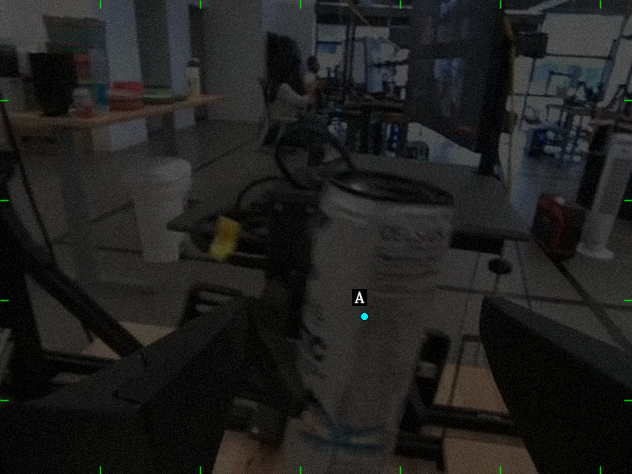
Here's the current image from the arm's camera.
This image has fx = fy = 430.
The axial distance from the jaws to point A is 6.1 cm.
